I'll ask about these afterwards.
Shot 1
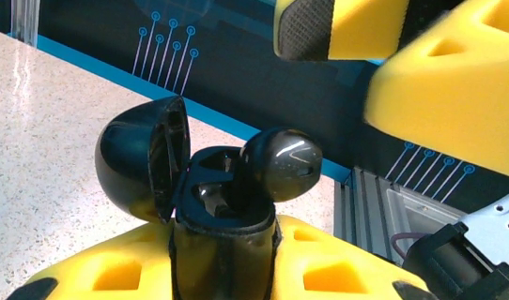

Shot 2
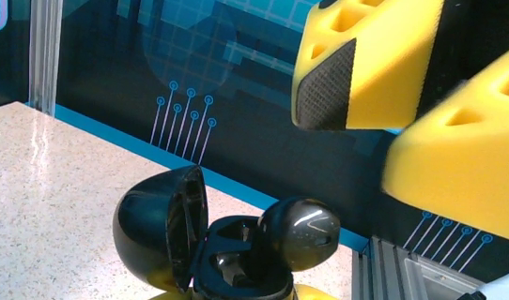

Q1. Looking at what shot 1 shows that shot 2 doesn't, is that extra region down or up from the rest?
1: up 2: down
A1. 2

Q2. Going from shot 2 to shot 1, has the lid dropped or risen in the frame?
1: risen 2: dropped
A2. 1

